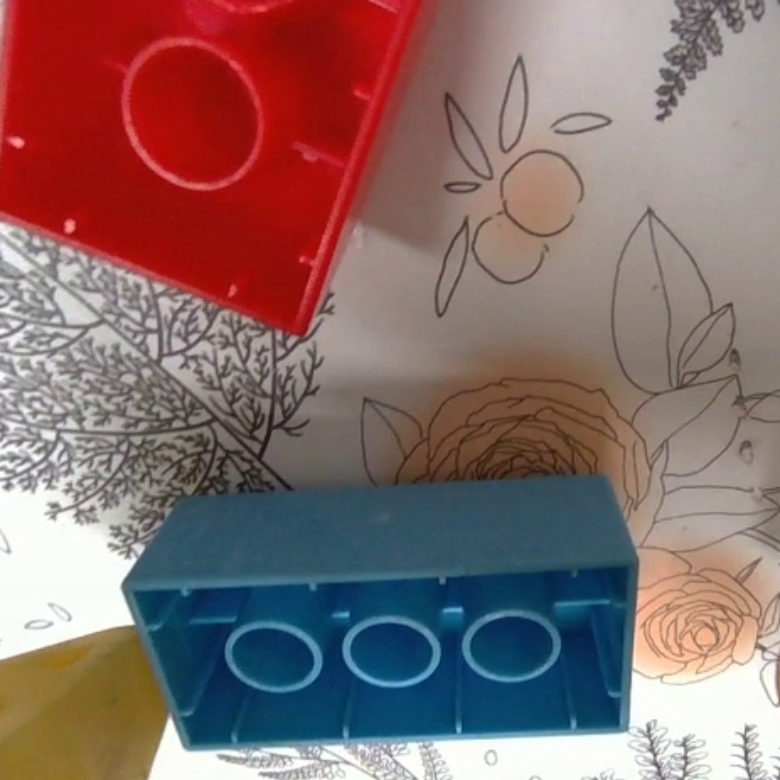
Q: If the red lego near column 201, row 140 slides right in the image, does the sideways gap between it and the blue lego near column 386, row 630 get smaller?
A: yes
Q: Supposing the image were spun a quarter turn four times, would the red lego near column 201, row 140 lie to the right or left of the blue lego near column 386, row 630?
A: left
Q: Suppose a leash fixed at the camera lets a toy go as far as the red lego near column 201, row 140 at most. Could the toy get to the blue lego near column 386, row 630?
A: no
